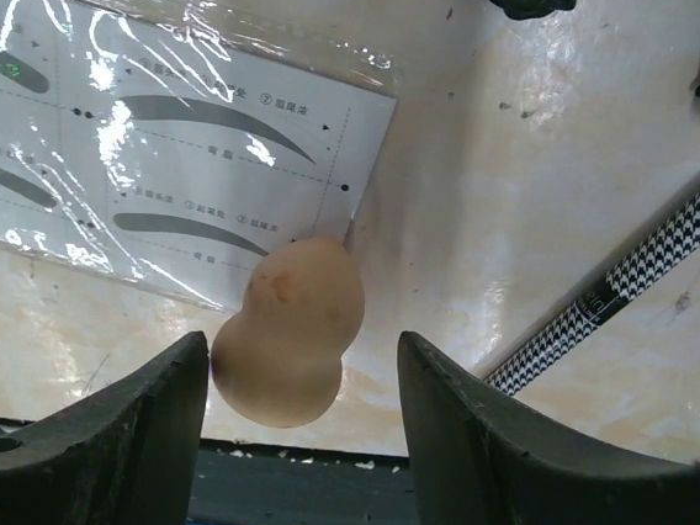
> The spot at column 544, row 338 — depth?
164 millimeters
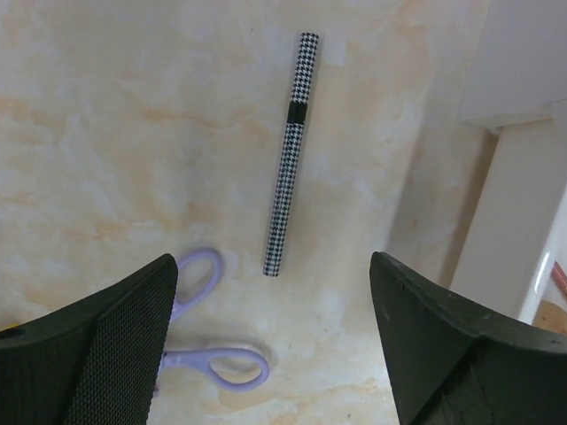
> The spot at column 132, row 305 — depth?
99 millimeters
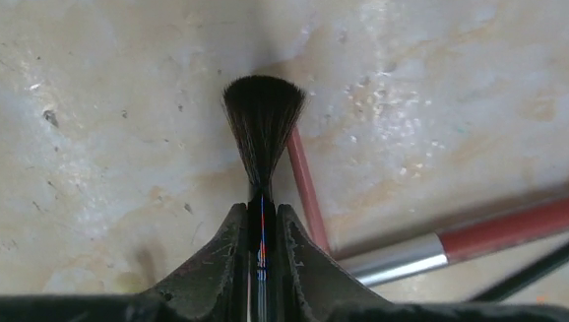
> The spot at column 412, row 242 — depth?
159 millimeters
